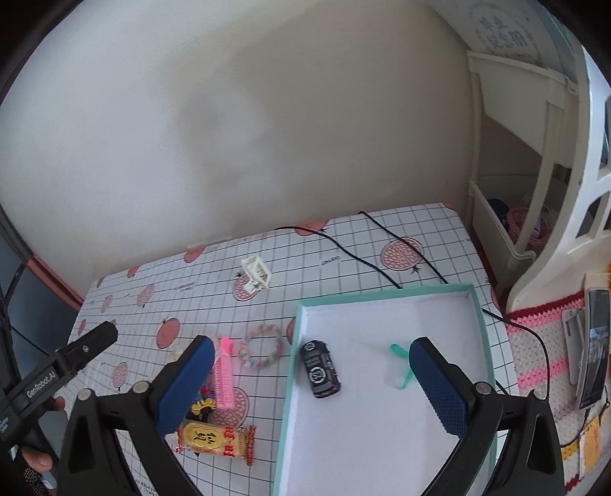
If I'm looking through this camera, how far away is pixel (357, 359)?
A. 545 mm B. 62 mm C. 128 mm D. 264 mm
D

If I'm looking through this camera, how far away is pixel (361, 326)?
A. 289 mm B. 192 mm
A

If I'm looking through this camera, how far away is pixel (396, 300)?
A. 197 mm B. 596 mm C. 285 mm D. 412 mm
C

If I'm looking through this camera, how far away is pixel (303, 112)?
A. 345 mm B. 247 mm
A

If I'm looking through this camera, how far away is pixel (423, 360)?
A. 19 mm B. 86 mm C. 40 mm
B

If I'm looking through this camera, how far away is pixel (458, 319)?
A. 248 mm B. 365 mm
A

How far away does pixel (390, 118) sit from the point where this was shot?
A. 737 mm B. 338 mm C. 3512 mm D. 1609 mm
B

